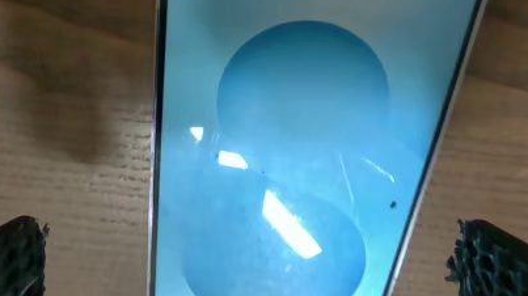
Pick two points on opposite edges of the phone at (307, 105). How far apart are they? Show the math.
Physical size ≈ 6.9 cm
Endpoints: (157, 100), (449, 110)
Size in the image = √((449 − 157)² + (110 − 100)²) = 292 px
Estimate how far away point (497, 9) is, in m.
0.100
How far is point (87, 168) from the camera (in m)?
0.115
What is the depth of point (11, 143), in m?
0.112
